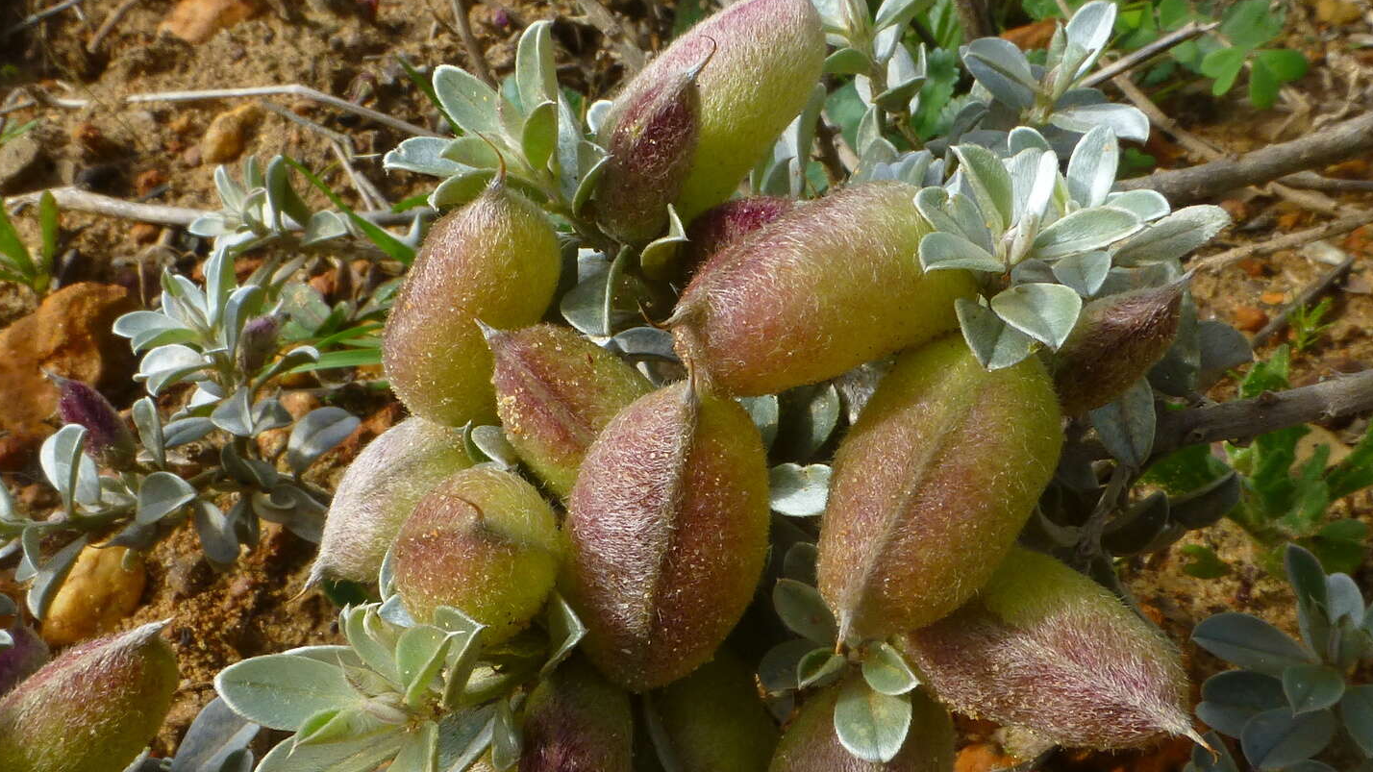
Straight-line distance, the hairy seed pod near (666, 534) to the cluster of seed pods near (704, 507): 0.4 cm.
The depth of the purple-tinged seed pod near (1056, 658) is 12.3 cm.
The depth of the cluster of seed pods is 12.1 cm.
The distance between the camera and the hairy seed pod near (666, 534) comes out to 12.0 cm.
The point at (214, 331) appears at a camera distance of 19.9 cm.
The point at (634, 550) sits 12.0 cm from the camera.
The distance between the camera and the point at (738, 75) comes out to 14.0 cm.
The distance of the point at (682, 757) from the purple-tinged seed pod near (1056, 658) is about 3.4 cm.
